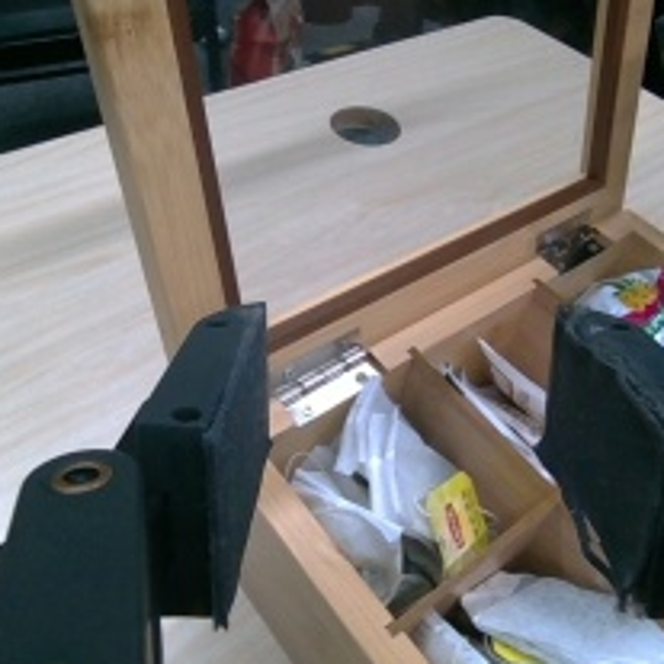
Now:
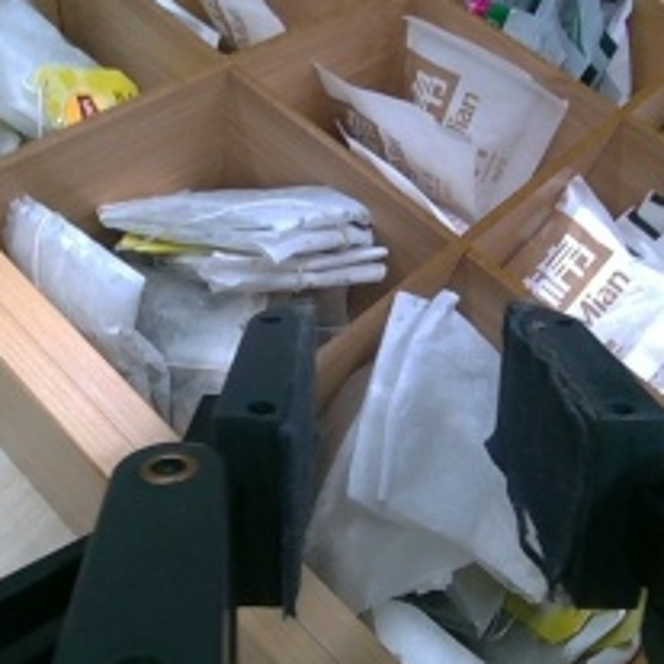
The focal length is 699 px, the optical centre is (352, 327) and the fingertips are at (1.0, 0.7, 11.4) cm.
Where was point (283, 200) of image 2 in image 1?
[632, 659]
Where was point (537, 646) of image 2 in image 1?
out of view
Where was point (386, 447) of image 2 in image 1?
out of view
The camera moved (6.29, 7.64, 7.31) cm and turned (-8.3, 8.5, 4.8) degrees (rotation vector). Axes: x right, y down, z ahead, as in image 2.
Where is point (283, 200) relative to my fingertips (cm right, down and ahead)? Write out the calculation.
Same point in image 1: (632, 659)
Lens distortion: small
Corrected for the turn = (632, 659) rotated by (8.3, -8.5, -4.8) degrees = (526, 512)
Parallax in y = 512 - 200 = 312 px
Pixels from centre = 512 - 327 = 185 px
Depth = (focal length * move down - pixels from centre * move ahead) / parallax = (699 * 7.64 - 185 * 7.31) / 312 = (5340.36 - 1352.35) / 312 = 3988.01 / 312 = 12.8 cm
Right of the camera = (x - centre x) * depth / focal length = (283 - 352) * 12.8 / 699 = -1.3 cm
Down from the camera = (y - centre y) * depth / focal length = (200 - 327) * 12.8 / 699 = -2.3 cm
Offset = (right, down, depth) - fingertips = (-1.3, -2.3, 12.8) - (1.0, 0.7, 11.4) = (-2.3, -3.0, 1.4) cm
Between the fingers? no
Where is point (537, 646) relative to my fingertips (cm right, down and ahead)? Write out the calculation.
Same point in image 1: out of view, so can't triangulate
Estimated depth: about 12.1 cm
Right of the camera = (x - centre x) * depth / focal length = (537 - 352) * 12.1 / 699 = 3.2 cm
Down from the camera = (y - centre y) * depth / focal length = (646 - 327) * 12.1 / 699 = 5.5 cm
Offset = (right, down, depth) - fingertips = (3.2, 5.5, 12.1) - (1.0, 0.7, 11.4) = (2.2, 4.8, 0.7) cm
Between the fingers? no
